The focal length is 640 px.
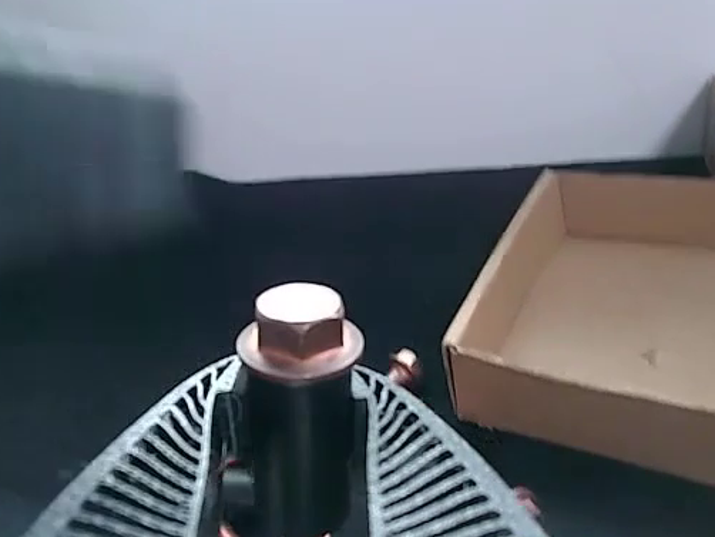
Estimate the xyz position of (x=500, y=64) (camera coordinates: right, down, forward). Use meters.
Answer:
(0.094, -0.135, 0.432)

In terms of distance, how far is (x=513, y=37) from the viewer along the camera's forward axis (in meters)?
0.420

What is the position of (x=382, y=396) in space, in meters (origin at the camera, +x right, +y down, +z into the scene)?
(0.005, 0.024, 0.118)

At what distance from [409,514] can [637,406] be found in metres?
0.165

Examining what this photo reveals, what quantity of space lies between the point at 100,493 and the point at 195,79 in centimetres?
45.8

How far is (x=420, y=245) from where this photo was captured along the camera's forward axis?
0.403 meters

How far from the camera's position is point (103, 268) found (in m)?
0.459

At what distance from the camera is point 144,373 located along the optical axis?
1.138 feet

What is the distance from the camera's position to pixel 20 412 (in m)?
0.339

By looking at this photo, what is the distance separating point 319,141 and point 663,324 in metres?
0.291

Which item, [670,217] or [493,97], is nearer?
[670,217]

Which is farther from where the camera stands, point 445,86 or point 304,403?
point 445,86

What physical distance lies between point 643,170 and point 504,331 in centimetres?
19.1

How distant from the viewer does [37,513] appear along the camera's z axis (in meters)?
0.278

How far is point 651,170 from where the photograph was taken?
427 millimetres

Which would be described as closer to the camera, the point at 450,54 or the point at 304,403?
the point at 304,403

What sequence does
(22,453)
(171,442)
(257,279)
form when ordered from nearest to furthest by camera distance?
(171,442) < (22,453) < (257,279)

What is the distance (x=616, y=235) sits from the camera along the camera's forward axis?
36.0 cm

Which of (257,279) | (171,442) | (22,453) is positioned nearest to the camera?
(171,442)

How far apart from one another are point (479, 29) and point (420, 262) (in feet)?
0.528

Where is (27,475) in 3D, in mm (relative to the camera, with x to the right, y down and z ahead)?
(-156, 98, 299)

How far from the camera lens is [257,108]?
0.501 meters

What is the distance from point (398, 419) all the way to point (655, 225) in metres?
0.282
